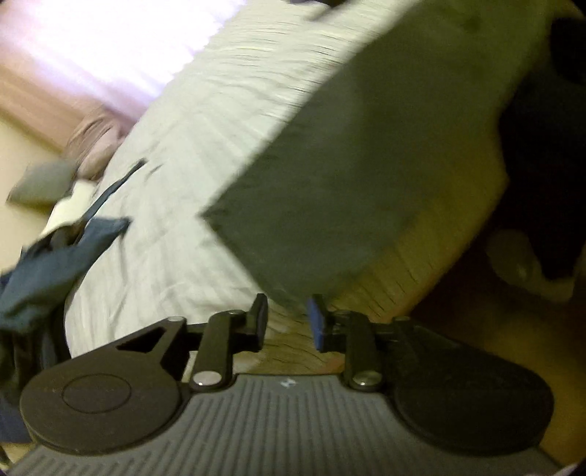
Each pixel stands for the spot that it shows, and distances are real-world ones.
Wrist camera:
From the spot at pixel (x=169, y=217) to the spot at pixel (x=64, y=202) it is 1.25 metres.
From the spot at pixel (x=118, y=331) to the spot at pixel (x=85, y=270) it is 0.22 metres.
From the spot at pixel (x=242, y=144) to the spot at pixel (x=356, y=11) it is 0.28 metres.
